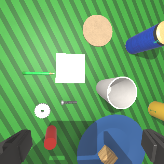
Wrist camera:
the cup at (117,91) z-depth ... 354 millimetres.
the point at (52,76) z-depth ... 357 millimetres.
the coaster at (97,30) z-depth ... 371 millimetres.
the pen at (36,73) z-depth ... 340 millimetres.
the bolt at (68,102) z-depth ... 361 millimetres.
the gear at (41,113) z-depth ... 347 millimetres.
